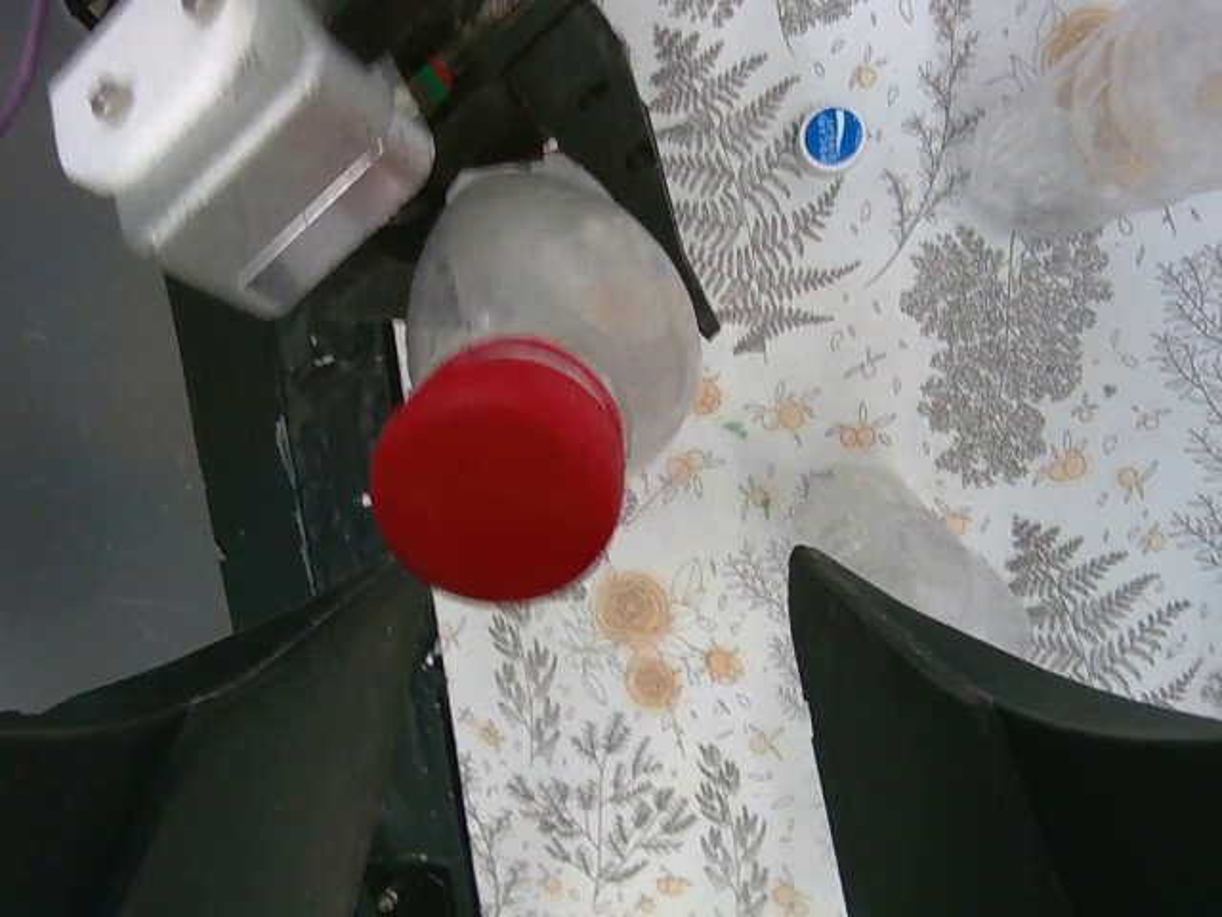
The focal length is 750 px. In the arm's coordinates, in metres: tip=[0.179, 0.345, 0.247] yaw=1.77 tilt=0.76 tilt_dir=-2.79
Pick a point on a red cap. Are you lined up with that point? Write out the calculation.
Red cap: pixel (499, 463)
Going straight down, the gripper lands at: (677, 450)
Offset right in the picture: about -0.004 m
Offset up in the picture: about 0.026 m
Picture right, in the arm's axes = (cos(yaw), sin(yaw)) = (cos(1.77), sin(1.77)) = (-0.198, 0.980)
Picture up, in the arm's axes = (-sin(yaw), cos(yaw)) = (-0.980, -0.198)
Move = offset right * picture right + offset up * picture up = -0.004 * (-0.198, 0.980) + 0.026 * (-0.980, -0.198) = (-0.025, -0.009) m
Target = tip + move = (0.179, 0.345) + (-0.025, -0.009) = (0.154, 0.336) m
Distance to move = sqrt((-0.025)^2 + (-0.009)^2) = 0.027 m
Lined up (within 0.02 m)? 0.027 >= 0.02, so no
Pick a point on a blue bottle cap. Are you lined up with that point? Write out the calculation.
Blue bottle cap: pixel (833, 128)
Going straight down, the gripper lands at: (677, 450)
Offset right in the picture: about 0.068 m
Offset up in the picture: about 0.145 m
Picture right, in the arm's axes = (cos(yaw), sin(yaw)) = (cos(1.77), sin(1.77)) = (-0.198, 0.980)
Picture up, in the arm's axes = (-sin(yaw), cos(yaw)) = (-0.980, -0.198)
Move = offset right * picture right + offset up * picture up = 0.068 * (-0.198, 0.980) + 0.145 * (-0.980, -0.198) = (-0.156, 0.038) m
Target = tip + move = (0.179, 0.345) + (-0.156, 0.038) = (0.023, 0.383) m
Distance to move = sqrt((-0.156)^2 + 0.038^2) = 0.161 m
Lined up (within 0.02 m)? 0.161 >= 0.02, so no
